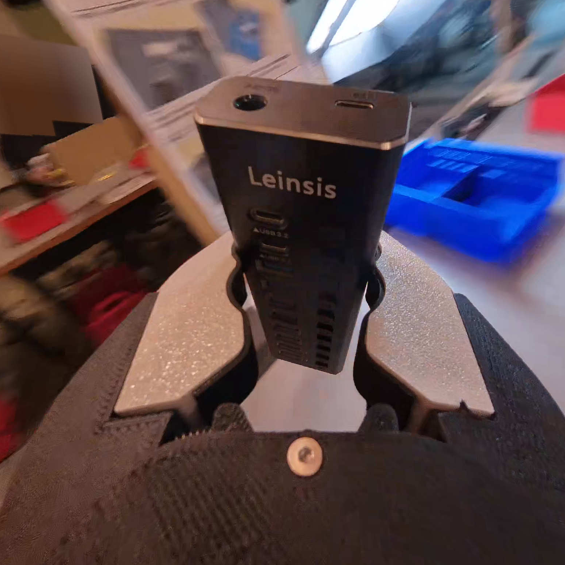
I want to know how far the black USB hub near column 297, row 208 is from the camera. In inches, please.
3.2 in
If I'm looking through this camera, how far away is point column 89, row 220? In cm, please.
135.0 cm
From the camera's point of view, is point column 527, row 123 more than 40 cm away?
Yes
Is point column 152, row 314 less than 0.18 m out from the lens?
Yes
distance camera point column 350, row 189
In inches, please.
2.8 in
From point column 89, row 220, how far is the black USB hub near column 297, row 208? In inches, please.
60.8 in
